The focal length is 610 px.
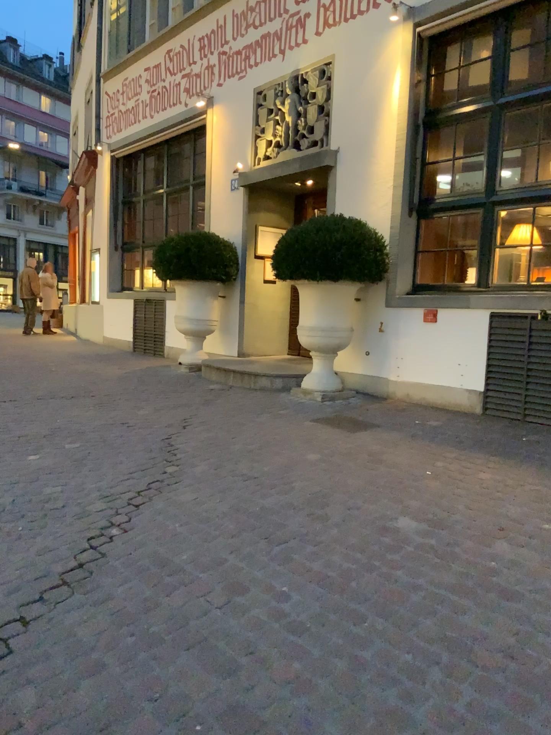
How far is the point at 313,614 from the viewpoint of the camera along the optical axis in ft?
7.13

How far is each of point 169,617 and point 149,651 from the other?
19 centimetres

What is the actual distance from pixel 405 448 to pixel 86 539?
218 centimetres

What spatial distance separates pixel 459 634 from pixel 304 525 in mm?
1018

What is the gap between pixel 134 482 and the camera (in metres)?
3.57

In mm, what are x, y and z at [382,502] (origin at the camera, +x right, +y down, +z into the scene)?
(559, 745, 3176)

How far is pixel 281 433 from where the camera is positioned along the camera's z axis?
4.53m

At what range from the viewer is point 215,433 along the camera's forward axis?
14.9ft

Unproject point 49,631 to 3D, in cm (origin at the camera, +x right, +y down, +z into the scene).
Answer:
(-79, 96, 214)

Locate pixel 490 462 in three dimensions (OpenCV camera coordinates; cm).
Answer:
(134, 64, 377)

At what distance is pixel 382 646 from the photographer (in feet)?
6.53

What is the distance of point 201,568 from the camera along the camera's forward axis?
254cm

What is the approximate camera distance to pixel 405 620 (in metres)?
2.12

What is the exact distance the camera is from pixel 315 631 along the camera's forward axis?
2072 mm

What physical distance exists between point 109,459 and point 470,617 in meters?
2.57

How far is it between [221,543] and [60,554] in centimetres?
71

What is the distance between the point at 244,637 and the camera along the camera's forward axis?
6.74 ft
